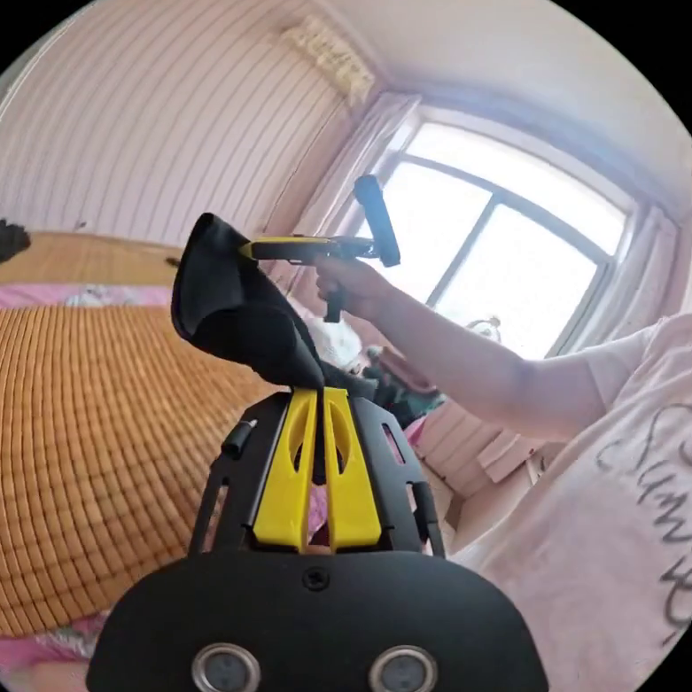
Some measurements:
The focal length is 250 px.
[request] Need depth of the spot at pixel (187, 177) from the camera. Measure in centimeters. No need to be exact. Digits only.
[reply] 148
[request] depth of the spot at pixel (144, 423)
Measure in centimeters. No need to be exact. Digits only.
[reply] 41
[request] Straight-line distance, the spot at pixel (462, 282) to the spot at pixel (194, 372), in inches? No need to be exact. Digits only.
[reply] 83
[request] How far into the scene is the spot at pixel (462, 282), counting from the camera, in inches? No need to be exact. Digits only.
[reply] 80
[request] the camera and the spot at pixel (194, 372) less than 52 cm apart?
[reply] no
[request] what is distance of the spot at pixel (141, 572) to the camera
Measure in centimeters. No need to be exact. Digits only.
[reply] 17
